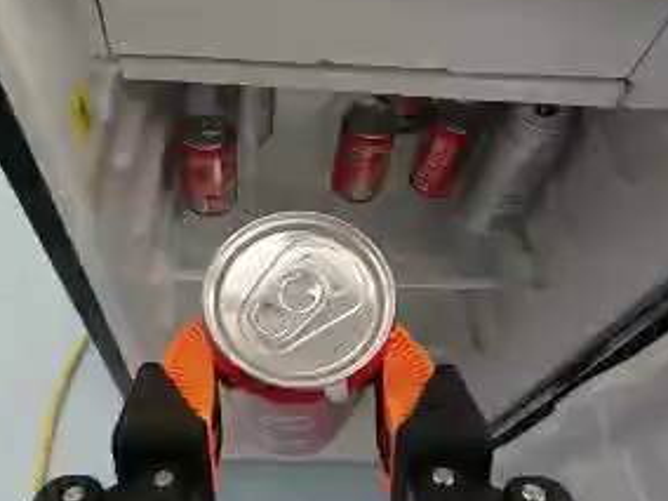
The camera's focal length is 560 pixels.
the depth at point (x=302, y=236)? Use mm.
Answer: approx. 189 mm
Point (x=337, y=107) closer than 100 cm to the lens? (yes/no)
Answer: yes
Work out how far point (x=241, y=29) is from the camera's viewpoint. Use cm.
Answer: approx. 32 cm
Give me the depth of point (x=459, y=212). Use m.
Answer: approx. 0.63 m
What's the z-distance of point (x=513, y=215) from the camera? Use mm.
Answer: approx. 596 mm
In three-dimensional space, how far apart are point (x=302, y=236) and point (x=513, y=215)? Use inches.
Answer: approx. 18 in
